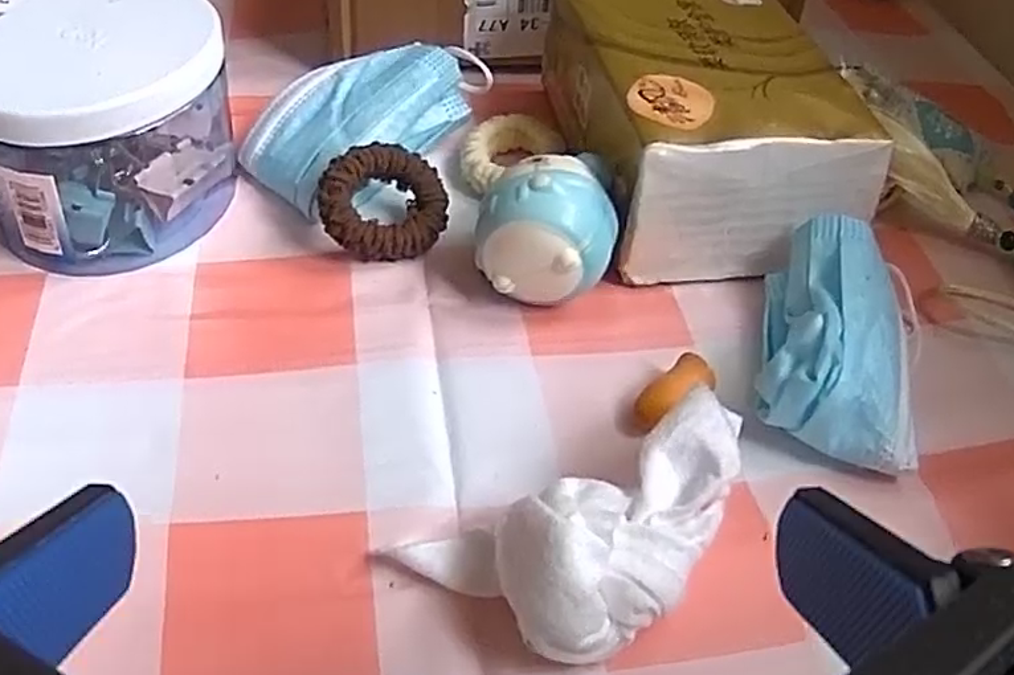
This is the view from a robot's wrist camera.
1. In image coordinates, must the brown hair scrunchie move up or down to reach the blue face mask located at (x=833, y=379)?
down
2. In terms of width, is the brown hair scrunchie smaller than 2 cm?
no
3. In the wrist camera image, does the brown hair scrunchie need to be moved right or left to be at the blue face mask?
right
